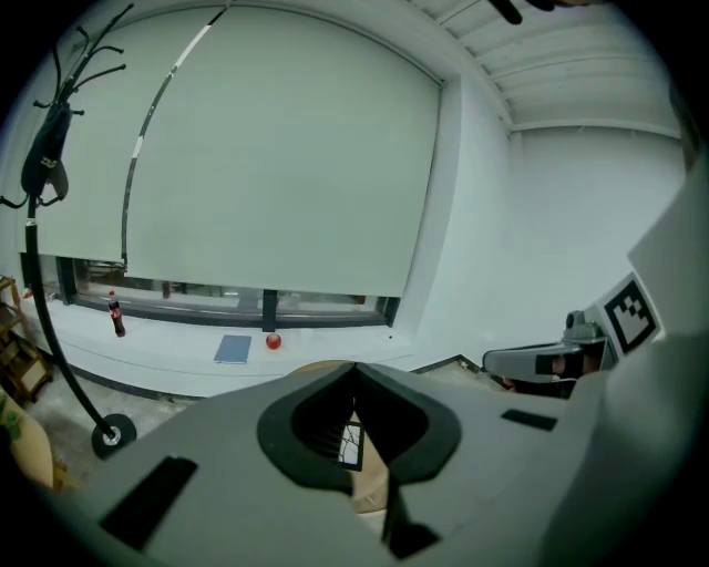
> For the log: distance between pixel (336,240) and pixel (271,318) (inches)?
~22.3in.
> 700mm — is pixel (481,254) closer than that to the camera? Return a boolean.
False
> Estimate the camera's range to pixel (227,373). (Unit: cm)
~62.1cm.
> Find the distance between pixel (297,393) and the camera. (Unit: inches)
~2.6in.
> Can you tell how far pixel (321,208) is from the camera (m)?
~0.791m.
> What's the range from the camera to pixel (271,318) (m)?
~0.887m.
